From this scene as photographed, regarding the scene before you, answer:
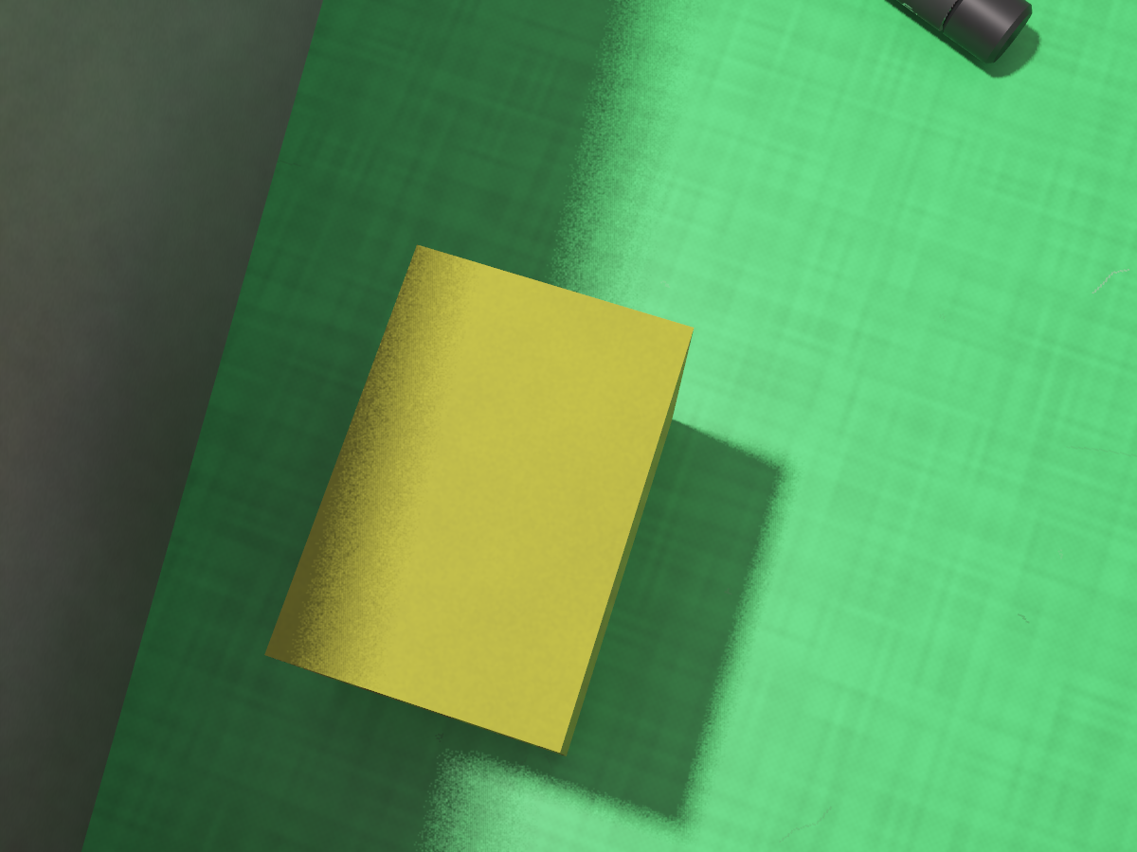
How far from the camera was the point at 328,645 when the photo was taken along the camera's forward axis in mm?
185

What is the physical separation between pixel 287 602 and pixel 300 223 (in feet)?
0.310

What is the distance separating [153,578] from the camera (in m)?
0.238

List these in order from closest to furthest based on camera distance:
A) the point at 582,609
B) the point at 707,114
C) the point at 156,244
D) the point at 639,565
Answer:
the point at 582,609 < the point at 156,244 < the point at 639,565 < the point at 707,114

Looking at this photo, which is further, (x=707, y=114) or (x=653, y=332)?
(x=707, y=114)

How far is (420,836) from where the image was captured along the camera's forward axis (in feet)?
0.753

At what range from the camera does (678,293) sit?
0.252 meters

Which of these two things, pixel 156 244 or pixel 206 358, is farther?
pixel 206 358

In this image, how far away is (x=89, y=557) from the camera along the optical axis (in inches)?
8.20

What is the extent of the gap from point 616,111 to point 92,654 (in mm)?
136

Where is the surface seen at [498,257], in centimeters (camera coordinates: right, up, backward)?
(-1.3, 3.2, -25.5)

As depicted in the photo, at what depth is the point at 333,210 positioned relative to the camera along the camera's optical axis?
258mm

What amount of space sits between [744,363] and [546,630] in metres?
0.083

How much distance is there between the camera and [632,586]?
0.239m

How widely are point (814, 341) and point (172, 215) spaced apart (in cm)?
11.4

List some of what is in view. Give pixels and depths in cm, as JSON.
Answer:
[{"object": "block", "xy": [486, 499], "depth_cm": 19.0}]

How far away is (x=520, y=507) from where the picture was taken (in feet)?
0.622

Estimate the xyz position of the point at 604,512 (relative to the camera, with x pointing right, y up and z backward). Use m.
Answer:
(0.005, -0.012, -0.189)
